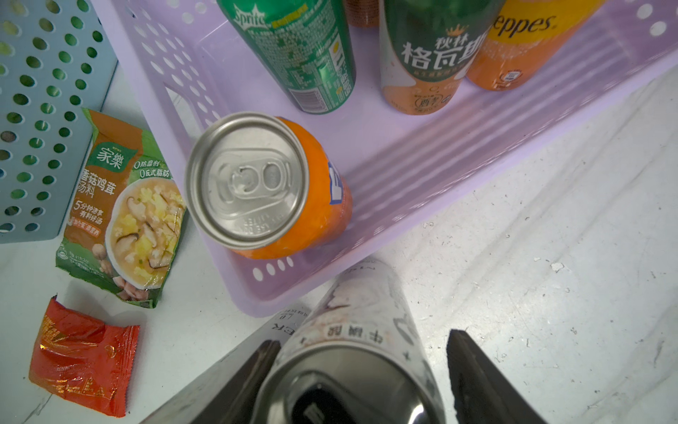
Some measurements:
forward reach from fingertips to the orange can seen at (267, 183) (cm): 3.0
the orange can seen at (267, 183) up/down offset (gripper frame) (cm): up: 5.4
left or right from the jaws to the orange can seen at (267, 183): left
